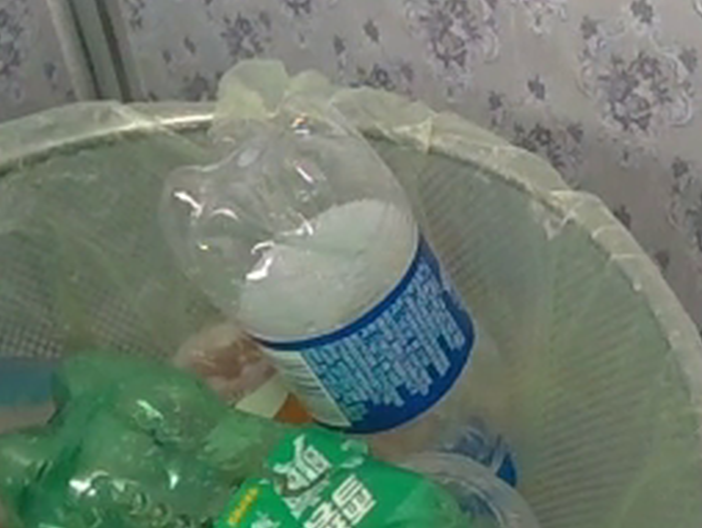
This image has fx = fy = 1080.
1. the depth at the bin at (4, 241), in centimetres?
about 32.8 centimetres
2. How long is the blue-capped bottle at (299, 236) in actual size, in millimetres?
about 141 millimetres
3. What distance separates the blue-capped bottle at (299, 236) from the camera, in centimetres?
about 28.6 centimetres
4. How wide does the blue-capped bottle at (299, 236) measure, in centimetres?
about 5.5 centimetres
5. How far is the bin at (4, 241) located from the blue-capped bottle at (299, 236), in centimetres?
about 10.6 centimetres
